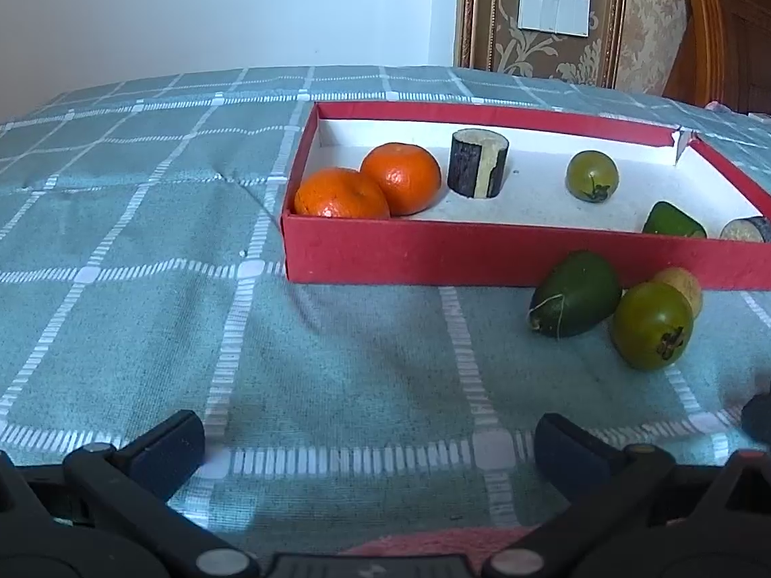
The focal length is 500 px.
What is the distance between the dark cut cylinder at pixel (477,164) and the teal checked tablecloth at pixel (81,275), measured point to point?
22.3 centimetres.

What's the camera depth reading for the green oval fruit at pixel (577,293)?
18.4 centimetres.

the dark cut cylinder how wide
3.4 centimetres.

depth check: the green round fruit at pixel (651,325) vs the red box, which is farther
The red box.

